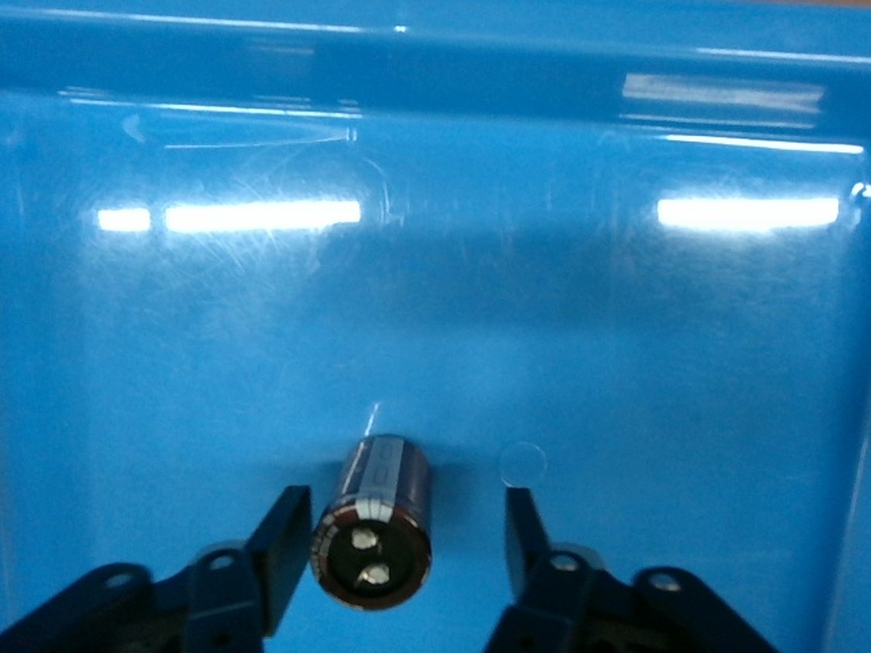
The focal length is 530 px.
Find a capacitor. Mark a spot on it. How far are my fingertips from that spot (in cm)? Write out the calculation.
Where the fingertips would meet: at (406, 531), depth ~ 16.4 cm
Capacitor: at (372, 521), depth ~ 12.7 cm
Ahead = object depth - fingertip depth = 12.7 - 16.4 = -3.7 cm
Right of the fingertips ~ -0.6 cm
Down from the fingertips ~ -1.7 cm
Distance = sqrt(ahead**2 + right**2 + down**2) = sqrt((-3.7)**2 + (-0.6)**2 + (-1.7)**2) = 4.1 cm
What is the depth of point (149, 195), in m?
0.157
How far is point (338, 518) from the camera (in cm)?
12.7
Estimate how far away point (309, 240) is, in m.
0.161
